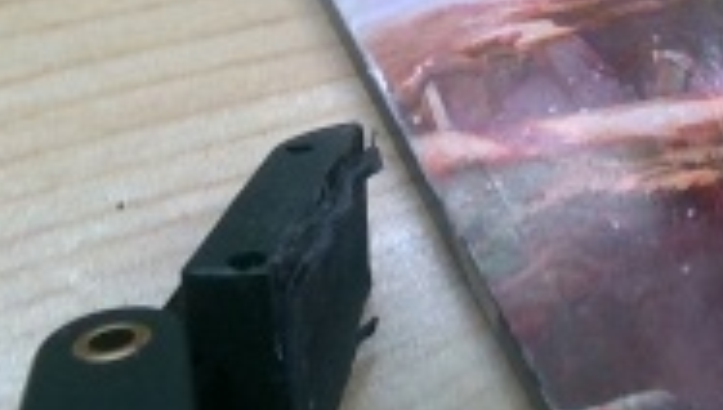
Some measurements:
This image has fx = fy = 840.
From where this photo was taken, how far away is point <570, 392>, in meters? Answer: About 0.100 m.
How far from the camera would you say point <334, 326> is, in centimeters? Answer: About 8.5 cm.
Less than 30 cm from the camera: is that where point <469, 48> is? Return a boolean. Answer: True
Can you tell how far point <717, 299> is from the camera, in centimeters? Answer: About 9.4 cm.
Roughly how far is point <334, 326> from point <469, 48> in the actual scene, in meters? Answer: About 0.058 m.
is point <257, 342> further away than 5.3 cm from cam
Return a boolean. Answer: True
